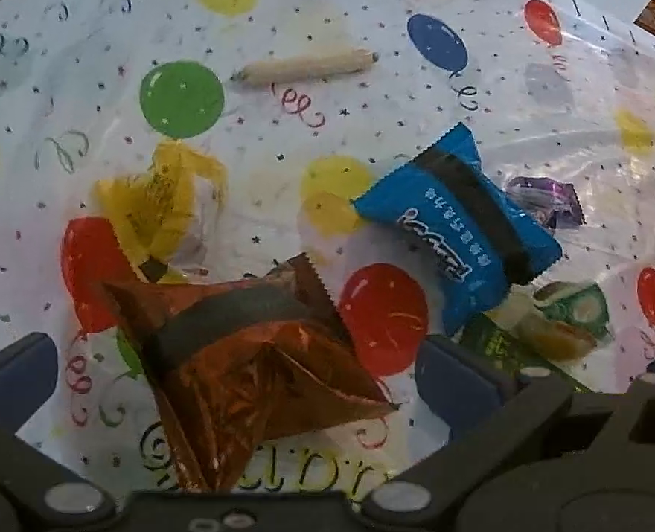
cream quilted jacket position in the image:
Not in frame
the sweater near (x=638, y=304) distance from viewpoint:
No sweater visible
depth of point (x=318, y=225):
25.3 cm
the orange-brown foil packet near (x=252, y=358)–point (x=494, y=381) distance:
7.9 cm
